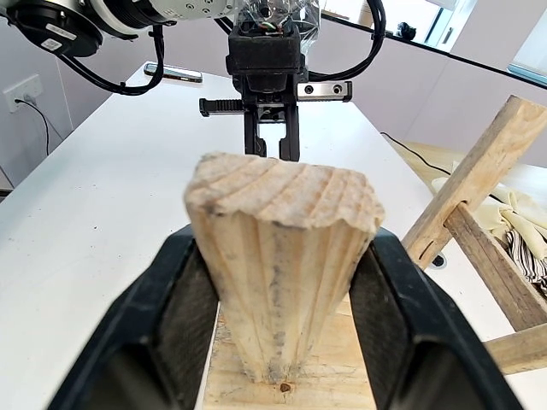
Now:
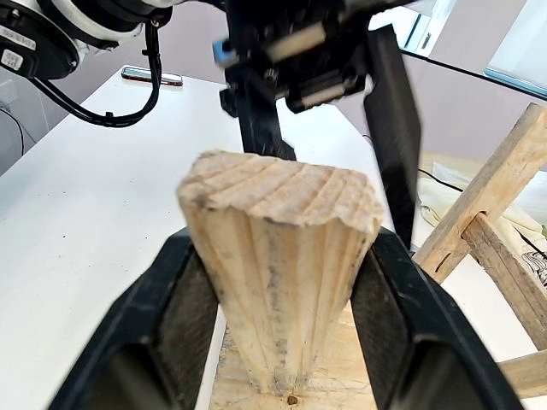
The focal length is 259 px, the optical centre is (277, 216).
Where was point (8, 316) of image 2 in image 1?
[44, 301]
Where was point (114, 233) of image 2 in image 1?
[140, 225]
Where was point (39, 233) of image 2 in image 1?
[72, 224]
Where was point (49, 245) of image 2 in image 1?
[81, 235]
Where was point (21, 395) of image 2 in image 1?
[57, 375]
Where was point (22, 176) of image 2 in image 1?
[54, 169]
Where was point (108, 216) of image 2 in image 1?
[135, 209]
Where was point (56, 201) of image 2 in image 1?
[86, 193]
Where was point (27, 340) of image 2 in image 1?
[63, 324]
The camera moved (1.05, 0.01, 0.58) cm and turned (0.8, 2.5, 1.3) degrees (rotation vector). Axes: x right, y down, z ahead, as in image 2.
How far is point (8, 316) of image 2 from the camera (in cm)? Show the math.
Same point in image 1: (44, 301)
Lens distortion: too large to triangulate
Depth by eye ~ 21.4 cm
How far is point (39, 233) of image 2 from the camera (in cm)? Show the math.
Same point in image 1: (72, 224)
Lens distortion: small
Corrected for the turn = (72, 224) rotated by (-0.8, -2.5, -1.3) degrees = (53, 233)
Shift in x = 53 - 39 = 14 px
Pixels from centre = 53 - 277 = -224 px
Depth = (focal length * move right - pixels from centre * move ahead) / shift = (259 * 1.05 - (-224) * 0.58) / 14 = (271.95 - (-129.92)) / 14 = 401.87 / 14 = 28.7 cm
